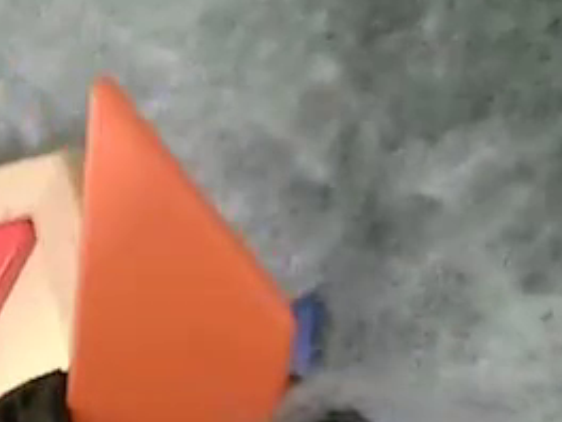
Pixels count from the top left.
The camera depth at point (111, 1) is 7 inches.
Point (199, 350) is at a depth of 5 inches.
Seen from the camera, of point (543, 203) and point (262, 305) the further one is point (543, 203).
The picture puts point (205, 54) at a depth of 7 inches.
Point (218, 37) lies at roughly 7 inches from the camera.
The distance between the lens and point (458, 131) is 7 inches.
